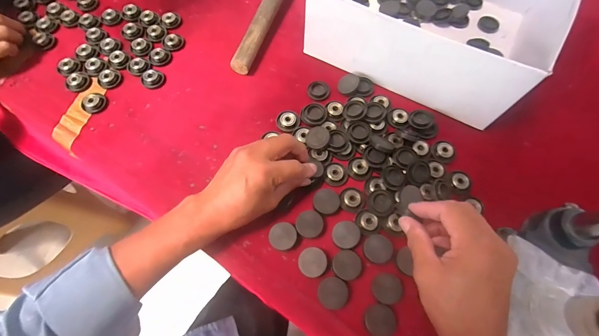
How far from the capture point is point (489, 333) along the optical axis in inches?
8.57

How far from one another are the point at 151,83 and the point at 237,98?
0.427ft

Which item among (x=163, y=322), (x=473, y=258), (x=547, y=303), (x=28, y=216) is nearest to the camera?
(x=473, y=258)

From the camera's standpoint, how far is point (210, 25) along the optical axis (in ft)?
1.610

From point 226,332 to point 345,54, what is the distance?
46.6 centimetres

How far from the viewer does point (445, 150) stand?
1.287 ft

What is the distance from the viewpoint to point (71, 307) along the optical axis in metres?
0.264

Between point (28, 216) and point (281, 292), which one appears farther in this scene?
point (28, 216)

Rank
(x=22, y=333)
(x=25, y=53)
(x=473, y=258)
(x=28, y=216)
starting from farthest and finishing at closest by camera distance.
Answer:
(x=28, y=216) > (x=25, y=53) > (x=22, y=333) > (x=473, y=258)

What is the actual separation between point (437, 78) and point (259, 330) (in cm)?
46.5

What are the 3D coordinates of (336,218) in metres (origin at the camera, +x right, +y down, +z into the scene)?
(0.046, 0.063, 0.365)

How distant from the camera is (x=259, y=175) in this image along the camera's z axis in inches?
11.49

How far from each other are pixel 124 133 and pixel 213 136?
4.96 inches

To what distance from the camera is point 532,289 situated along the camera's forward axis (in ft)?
0.962

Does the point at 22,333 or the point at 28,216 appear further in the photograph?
the point at 28,216

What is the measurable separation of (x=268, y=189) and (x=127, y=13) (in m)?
0.415

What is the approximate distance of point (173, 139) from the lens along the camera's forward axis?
1.338 feet

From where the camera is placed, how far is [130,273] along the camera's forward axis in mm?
284

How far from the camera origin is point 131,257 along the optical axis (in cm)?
29.0

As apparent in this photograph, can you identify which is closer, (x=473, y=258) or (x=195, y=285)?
(x=473, y=258)

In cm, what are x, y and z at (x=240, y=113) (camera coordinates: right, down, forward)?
(-8.7, -8.0, 43.0)

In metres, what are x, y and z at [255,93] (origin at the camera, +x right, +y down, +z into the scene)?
(-0.068, -0.113, 0.442)

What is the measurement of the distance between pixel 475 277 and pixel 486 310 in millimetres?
25
